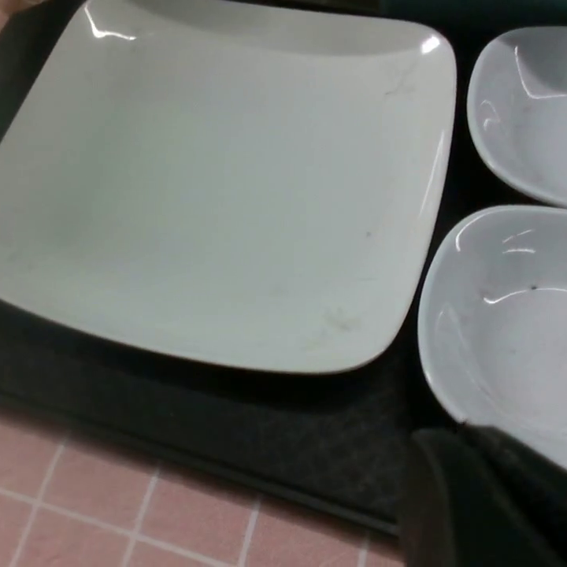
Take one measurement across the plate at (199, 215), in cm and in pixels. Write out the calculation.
Real span ≈ 24.9 cm
Edges: (3, 140), (436, 214)
Span in the image = √((436 - 3)² + (214 - 140)²) = 439 px
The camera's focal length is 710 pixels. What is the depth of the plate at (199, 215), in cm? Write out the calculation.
Depth = focal length × real span / span in the image = 710 × 24.9 / 439 = 40.3 cm
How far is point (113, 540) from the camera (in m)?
0.320
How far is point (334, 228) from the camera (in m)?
0.382
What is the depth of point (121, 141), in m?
0.429
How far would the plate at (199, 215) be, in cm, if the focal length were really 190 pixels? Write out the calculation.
Depth = focal length × real span / span in the image = 190 × 24.9 / 439 = 10.8 cm
